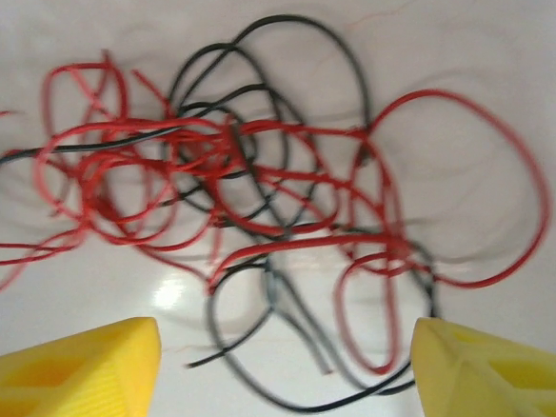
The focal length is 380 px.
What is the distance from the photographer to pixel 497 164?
0.566 feet

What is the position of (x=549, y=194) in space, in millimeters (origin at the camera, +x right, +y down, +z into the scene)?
(126, -6, 170)

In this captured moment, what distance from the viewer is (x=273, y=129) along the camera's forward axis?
0.198m

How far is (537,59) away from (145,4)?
0.192m

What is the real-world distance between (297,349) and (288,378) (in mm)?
24

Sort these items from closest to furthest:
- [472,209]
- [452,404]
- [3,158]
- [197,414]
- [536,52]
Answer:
[452,404] < [536,52] < [472,209] < [3,158] < [197,414]

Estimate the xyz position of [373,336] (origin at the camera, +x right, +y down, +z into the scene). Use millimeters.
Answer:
(56, 74, 217)

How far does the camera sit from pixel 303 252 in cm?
21.5

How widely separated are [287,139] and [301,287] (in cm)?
8.7

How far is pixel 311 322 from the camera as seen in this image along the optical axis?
22.6cm

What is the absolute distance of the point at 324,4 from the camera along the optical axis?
0.569 feet

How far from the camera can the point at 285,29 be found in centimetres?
18.2

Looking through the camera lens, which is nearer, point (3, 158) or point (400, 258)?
point (400, 258)

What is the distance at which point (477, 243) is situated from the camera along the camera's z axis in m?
0.186

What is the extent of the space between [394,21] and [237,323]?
7.60 inches

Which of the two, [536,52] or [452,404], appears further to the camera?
[536,52]

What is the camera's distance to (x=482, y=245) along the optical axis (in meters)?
0.185
